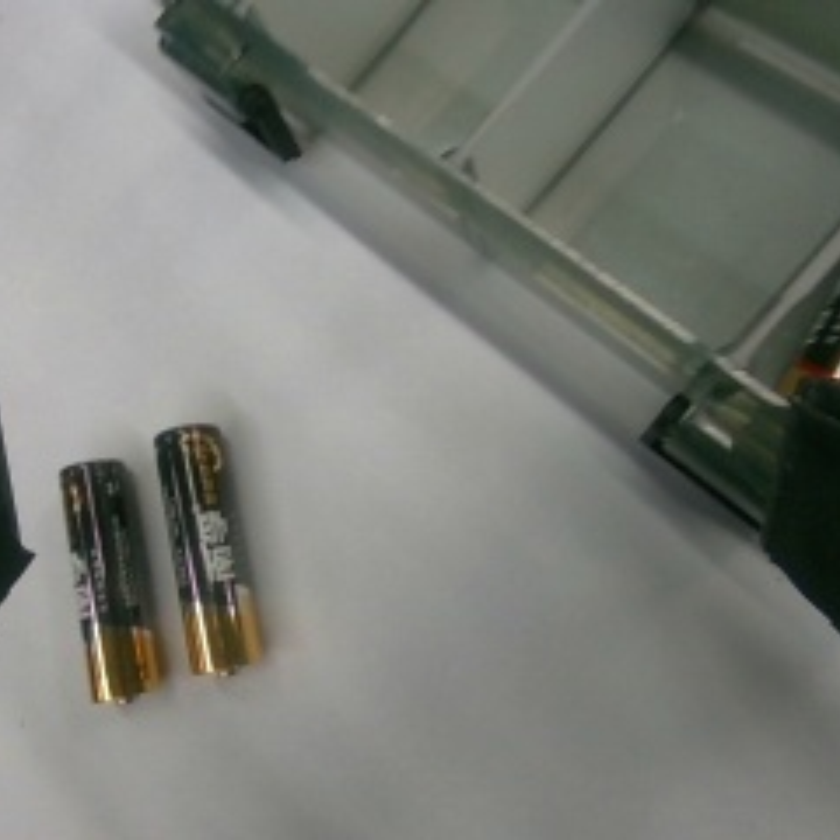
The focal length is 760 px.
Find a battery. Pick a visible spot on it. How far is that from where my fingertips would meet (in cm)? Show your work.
Where the fingertips would meet: pixel (391, 463), depth ~ 11.2 cm
Battery: pixel (222, 621), depth ~ 14.6 cm
Forward = object depth - fingertip depth = 14.6 - 11.2 = 3.4 cm
Right of the fingertips ~ -3.0 cm
Down from the fingertips ~ 3.2 cm
Distance = sqrt(forward**2 + right**2 + down**2) = sqrt(3.4**2 + (-3.0)**2 + 3.2**2) = 5.5 cm
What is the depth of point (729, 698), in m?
0.13
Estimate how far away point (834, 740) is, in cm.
12.3
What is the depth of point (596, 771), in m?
0.13
